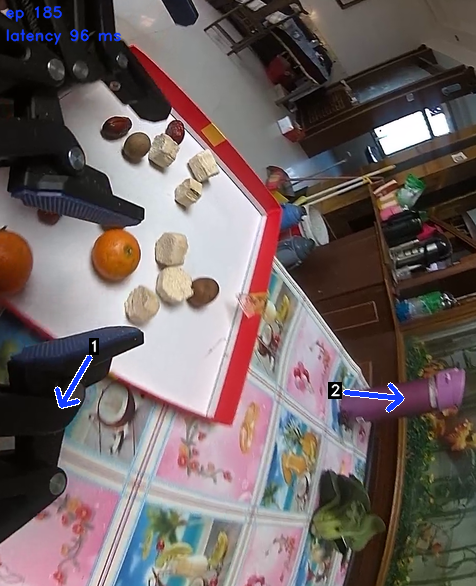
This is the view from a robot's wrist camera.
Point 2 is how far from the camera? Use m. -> 0.44
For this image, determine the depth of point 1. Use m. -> 0.07
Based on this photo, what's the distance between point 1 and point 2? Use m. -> 0.51
